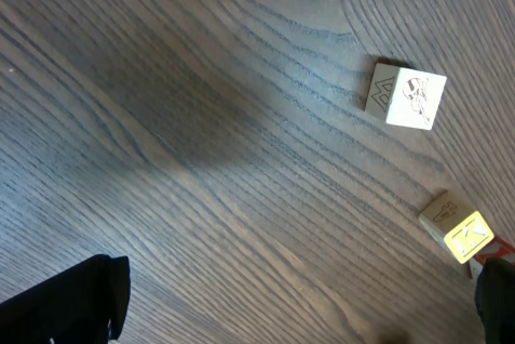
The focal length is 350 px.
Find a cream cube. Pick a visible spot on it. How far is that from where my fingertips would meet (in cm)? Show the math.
Where the fingertips would meet: at (285, 276), depth ≈ 9.5 cm
Cream cube: at (404, 96), depth ≈ 19.0 cm
Ahead = object depth - fingertip depth = 19.0 - 9.5 = 9.5 cm
Right of the fingertips ≈ 6.3 cm
Down from the fingertips ≈ -6.4 cm
Straight-line distance = √(ahead² + right² + down²) = √(9.5² + 6.3² + (-6.4)²) = 13.1 cm
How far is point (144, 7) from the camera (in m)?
0.175
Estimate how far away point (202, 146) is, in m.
0.203
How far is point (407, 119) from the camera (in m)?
0.195
